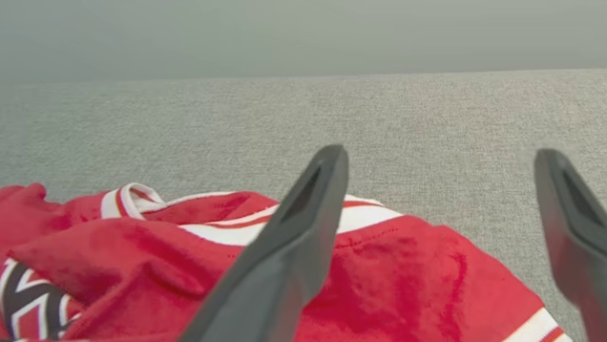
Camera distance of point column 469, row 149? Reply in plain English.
Looking through the camera, point column 469, row 149 is about 27.5 cm away.
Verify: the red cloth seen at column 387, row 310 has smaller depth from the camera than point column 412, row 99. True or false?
True
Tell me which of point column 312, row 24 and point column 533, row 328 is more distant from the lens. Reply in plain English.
Ranking point column 312, row 24 and point column 533, row 328 by depth, the farther comes out as point column 312, row 24.
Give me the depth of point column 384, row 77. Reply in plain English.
Looking through the camera, point column 384, row 77 is about 38.2 cm away.
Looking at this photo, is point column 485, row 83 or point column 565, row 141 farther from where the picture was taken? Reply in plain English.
In terms of distance to the camera, between point column 485, row 83 and point column 565, row 141 the larger belongs to point column 485, row 83.
